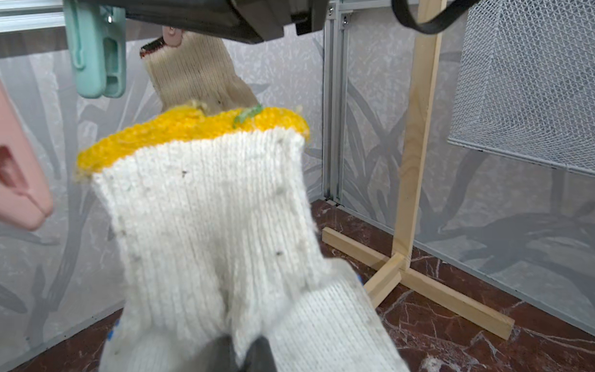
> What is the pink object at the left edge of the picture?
A clothespin
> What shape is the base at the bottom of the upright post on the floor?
Like a cross
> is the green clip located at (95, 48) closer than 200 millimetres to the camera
Yes.
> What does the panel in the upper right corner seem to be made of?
Metal mesh
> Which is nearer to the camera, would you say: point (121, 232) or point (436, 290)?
The closer one is point (121, 232).
